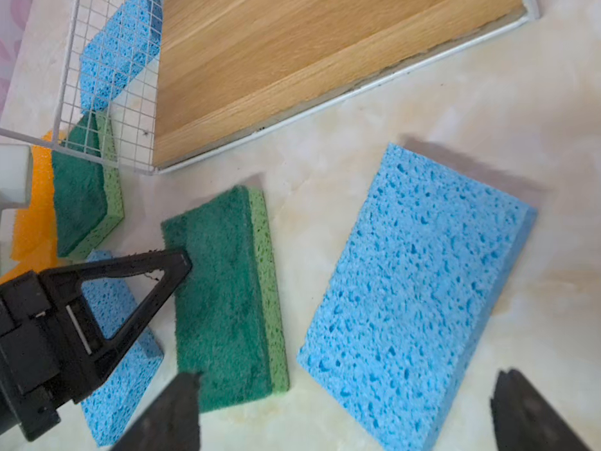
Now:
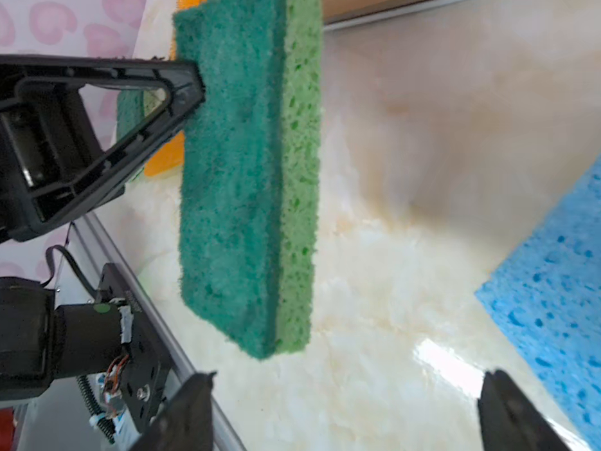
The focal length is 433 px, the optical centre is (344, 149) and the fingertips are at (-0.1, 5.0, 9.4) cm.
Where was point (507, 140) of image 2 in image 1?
[305, 231]
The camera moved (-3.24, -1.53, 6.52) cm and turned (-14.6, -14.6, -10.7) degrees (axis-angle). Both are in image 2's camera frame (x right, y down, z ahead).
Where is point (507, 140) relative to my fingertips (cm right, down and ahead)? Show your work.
Match in image 1: (305, 231)
Lens distortion: small
Corrected for the turn = (305, 231) rotated by (14.6, 14.6, 10.7) degrees = (412, 122)
Disparity in x = 412 - 507 = -95 px
Pixels from centre = 412 - 344 = 68 px
Depth = (focal length * move right - pixels from centre * move ahead) / disparity = (433 * (-3.24) - 68 * 6.52) / (-95) = (-1402.92 - 443.36) / (-95) = -1846.28 / (-95) = 19.4 cm
Right of the camera = (x - centre x) * depth / focal length = (507 - 344) * 19.4 / 433 = 7.3 cm
Down from the camera = (y - centre y) * depth / focal length = (140 - 149) * 19.4 / 433 = -0.4 cm
From the fingertips = (right, down, depth) - fingertips = (7.3, -0.4, 19.4) - (-0.1, 5.0, 9.4) = (7.4, -5.4, 10.0) cm
Is that point where the fingertips would close? no
